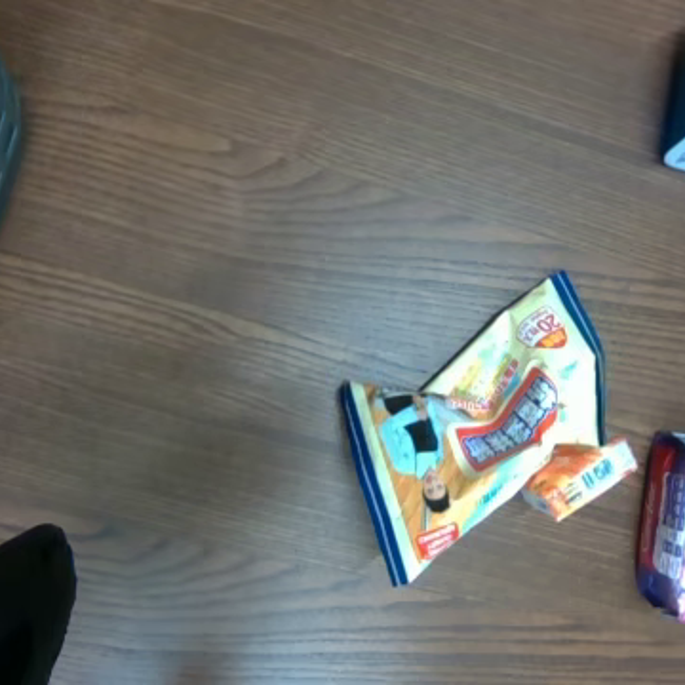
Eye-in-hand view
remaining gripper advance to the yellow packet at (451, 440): 27.8 centimetres
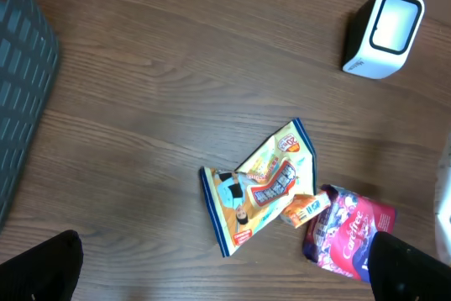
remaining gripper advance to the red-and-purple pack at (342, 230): 26.5 centimetres
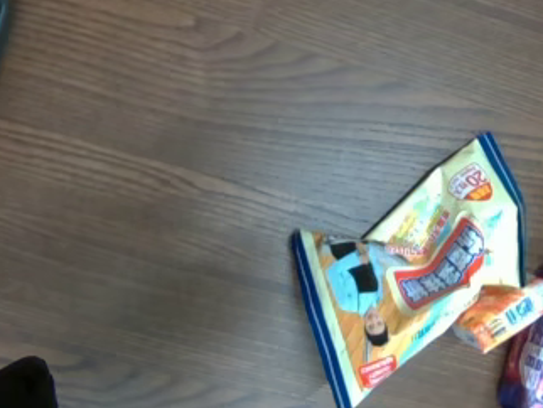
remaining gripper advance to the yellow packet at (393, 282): 27.8 centimetres
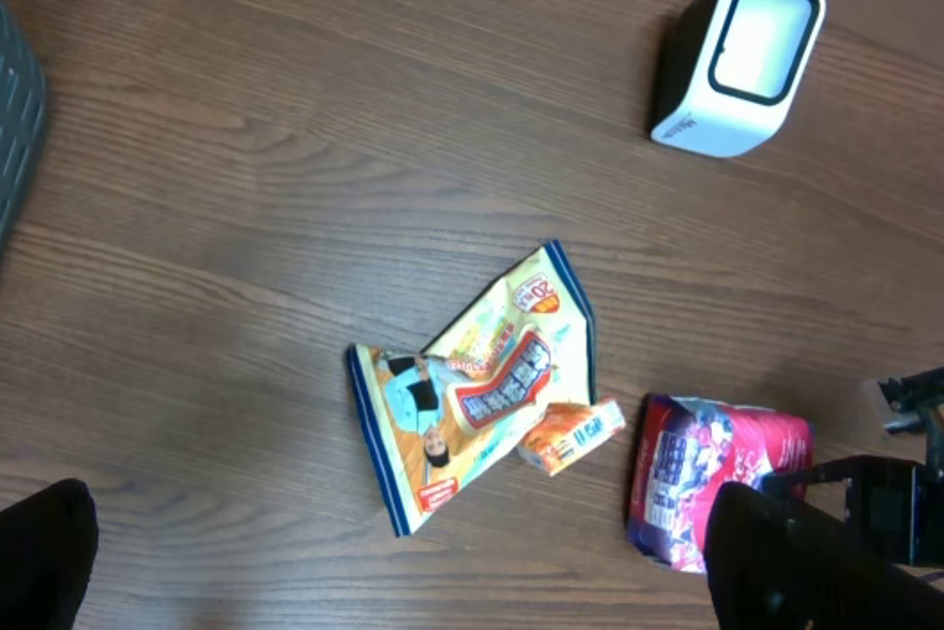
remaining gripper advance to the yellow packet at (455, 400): 27.8 centimetres
